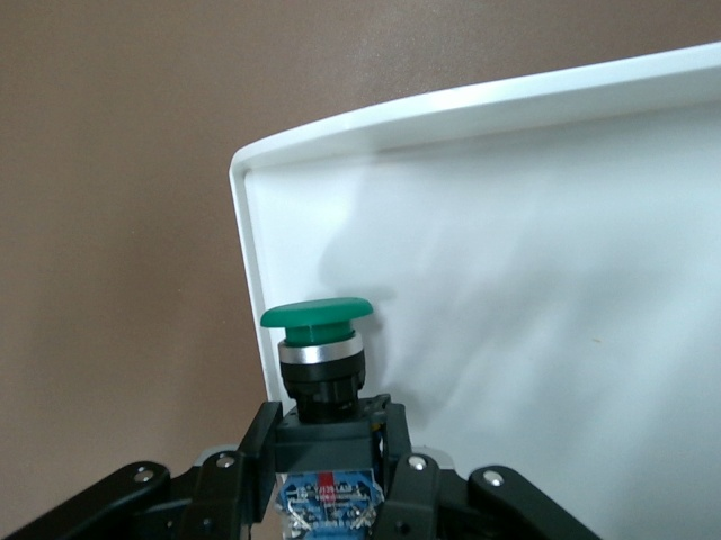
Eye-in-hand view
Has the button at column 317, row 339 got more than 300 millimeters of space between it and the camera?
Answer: no
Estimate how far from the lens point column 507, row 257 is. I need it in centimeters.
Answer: I'd say 17.6 centimeters.
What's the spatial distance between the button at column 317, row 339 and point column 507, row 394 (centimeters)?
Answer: Looks like 9.5 centimeters.
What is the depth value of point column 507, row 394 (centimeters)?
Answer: It's about 18.7 centimeters away.
